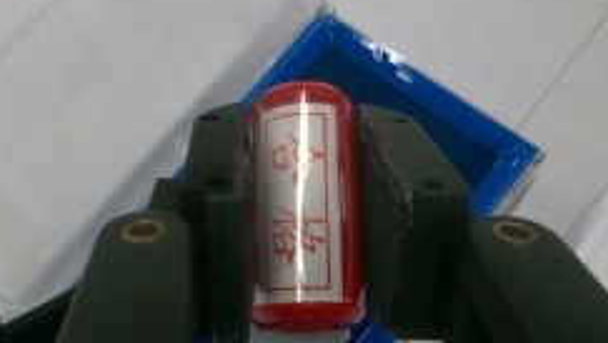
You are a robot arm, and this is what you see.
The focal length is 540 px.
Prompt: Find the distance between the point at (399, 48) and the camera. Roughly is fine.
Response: Approx. 0.20 m

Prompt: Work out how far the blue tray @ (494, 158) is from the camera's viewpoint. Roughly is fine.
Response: Approx. 0.17 m

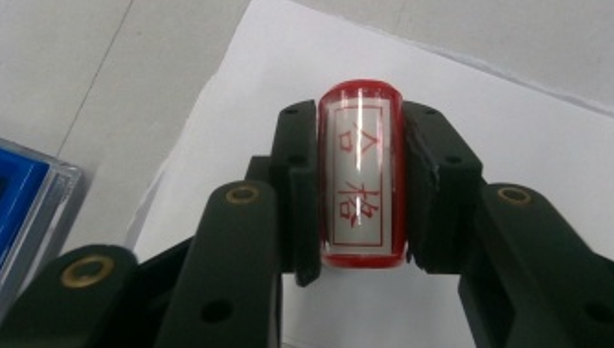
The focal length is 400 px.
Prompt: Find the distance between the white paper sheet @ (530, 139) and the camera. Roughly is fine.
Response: Approx. 0.13 m

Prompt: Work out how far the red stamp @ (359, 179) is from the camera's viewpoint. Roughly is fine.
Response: Approx. 0.10 m

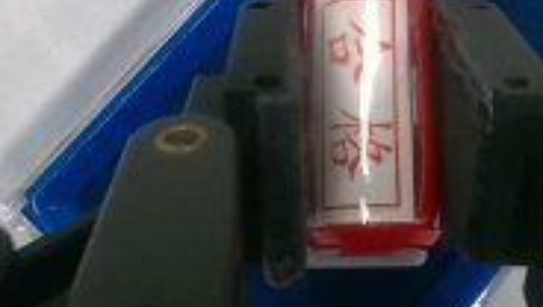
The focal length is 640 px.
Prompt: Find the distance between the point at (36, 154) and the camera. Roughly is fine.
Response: Approx. 0.15 m

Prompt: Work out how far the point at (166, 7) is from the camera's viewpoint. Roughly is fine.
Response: Approx. 0.16 m

